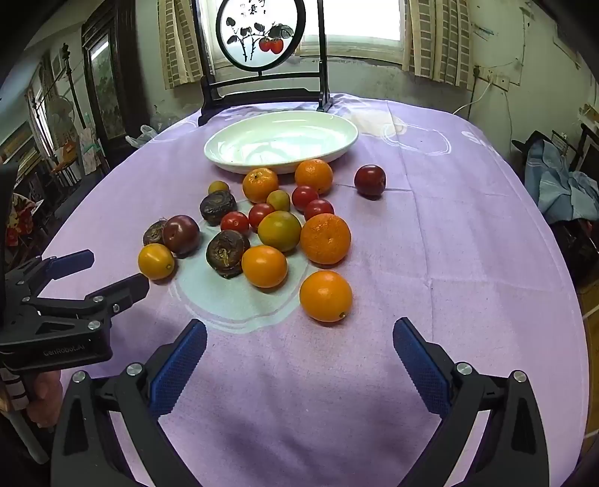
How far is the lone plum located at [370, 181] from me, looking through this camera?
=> The lone plum located at [370, 181] sits about 25.0 cm away.
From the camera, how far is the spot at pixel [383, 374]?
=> Roughly 14.0 cm.
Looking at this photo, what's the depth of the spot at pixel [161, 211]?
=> Its depth is about 28.2 cm.
